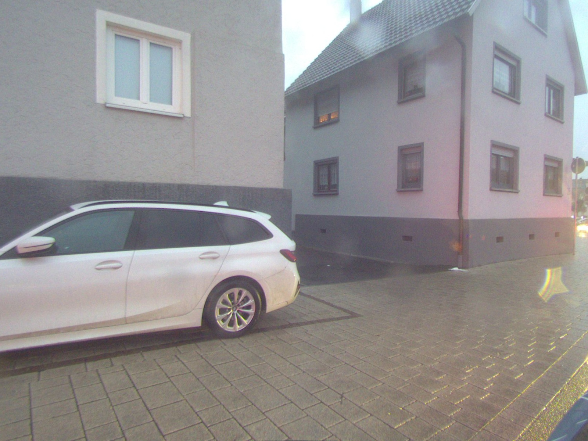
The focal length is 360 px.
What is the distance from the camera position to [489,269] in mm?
9645

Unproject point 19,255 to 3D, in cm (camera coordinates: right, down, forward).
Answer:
(-235, 29, 317)

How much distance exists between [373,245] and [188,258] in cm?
975

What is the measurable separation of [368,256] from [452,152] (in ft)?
14.4

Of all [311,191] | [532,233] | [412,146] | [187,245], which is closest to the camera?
[187,245]

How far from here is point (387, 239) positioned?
40.1ft

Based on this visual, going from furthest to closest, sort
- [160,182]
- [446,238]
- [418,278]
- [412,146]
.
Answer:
1. [412,146]
2. [446,238]
3. [418,278]
4. [160,182]

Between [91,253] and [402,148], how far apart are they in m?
10.3

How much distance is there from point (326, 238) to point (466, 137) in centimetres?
663

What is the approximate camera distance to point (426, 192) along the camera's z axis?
36.3 feet

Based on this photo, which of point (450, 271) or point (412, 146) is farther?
point (412, 146)

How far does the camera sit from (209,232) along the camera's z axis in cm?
399

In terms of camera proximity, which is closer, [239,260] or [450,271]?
[239,260]

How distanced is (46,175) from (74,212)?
203 centimetres

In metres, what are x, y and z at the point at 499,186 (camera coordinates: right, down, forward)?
(6.09, -0.95, 10.67)

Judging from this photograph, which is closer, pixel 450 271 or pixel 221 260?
pixel 221 260

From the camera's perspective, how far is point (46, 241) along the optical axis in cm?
314

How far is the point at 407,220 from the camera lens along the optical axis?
11564 millimetres

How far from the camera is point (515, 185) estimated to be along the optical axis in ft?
38.2

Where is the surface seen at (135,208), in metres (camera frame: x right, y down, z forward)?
(-1.62, -0.11, 3.76)

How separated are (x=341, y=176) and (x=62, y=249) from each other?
11.8 metres

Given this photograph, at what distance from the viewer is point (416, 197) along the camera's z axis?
37.2ft

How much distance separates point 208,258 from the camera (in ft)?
12.8
